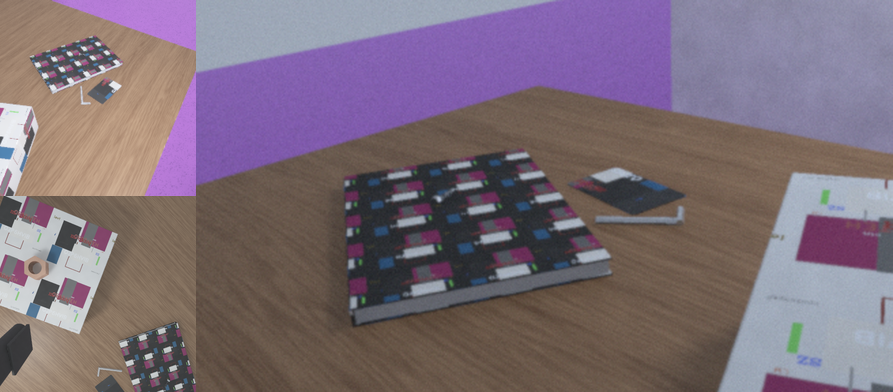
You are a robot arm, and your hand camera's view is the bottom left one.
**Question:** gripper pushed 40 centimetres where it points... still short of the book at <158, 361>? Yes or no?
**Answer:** No.

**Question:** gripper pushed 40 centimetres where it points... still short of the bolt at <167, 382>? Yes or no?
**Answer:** No.

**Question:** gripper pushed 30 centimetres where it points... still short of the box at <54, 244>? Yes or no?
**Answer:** No.

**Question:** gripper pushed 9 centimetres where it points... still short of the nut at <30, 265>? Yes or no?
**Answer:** Yes.

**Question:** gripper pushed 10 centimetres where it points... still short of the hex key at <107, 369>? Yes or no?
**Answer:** Yes.

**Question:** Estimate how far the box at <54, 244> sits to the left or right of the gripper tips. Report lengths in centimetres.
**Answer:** left by 10

